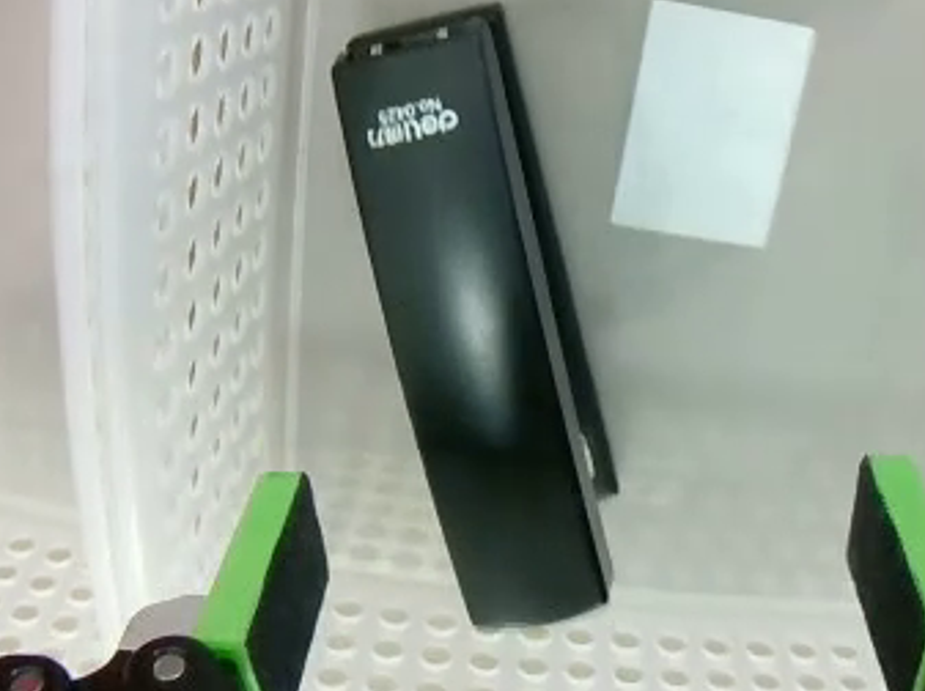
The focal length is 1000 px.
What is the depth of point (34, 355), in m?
0.229
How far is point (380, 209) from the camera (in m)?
0.173
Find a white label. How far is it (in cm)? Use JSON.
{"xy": [720, 75], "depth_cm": 20.8}
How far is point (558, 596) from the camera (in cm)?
18.0
